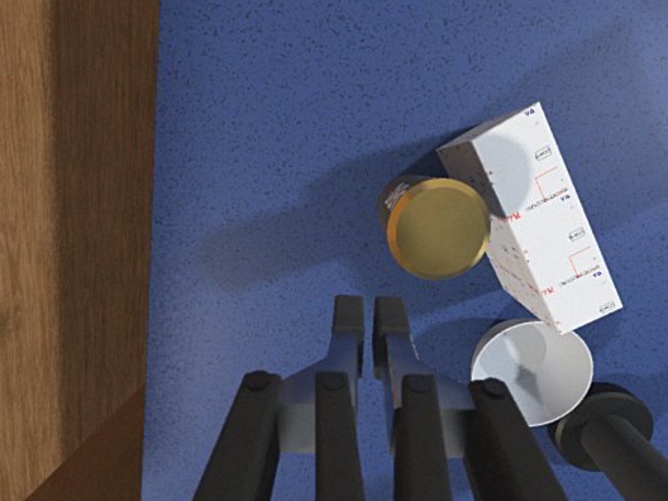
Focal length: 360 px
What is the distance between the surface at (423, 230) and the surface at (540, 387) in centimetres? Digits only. 24.0
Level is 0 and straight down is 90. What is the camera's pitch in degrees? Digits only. 77
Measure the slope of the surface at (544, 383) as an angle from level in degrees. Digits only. 63
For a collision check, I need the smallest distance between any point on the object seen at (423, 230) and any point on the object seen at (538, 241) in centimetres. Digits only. 1.5
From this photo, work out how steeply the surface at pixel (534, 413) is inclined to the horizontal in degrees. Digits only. 73
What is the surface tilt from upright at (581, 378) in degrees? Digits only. 14
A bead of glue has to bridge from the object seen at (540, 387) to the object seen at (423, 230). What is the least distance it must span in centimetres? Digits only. 9.2
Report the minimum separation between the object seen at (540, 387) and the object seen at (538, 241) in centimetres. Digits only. 1.3
